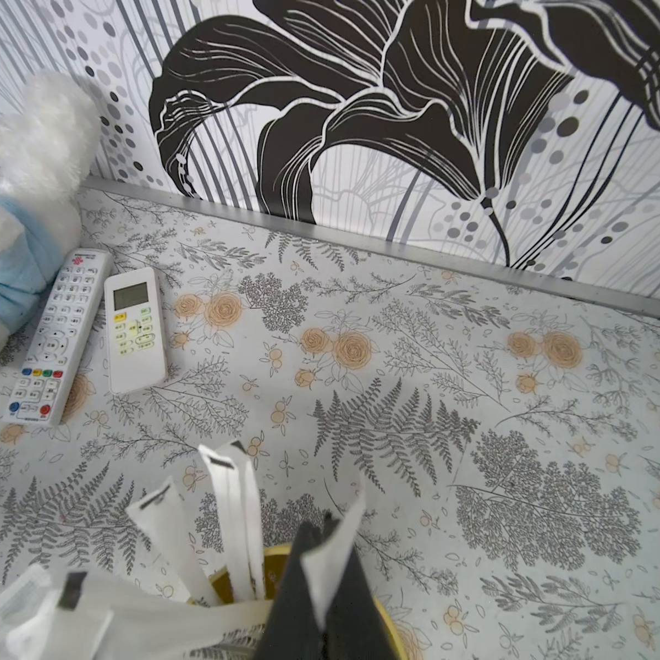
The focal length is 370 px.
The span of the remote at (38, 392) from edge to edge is 0.052 meters.
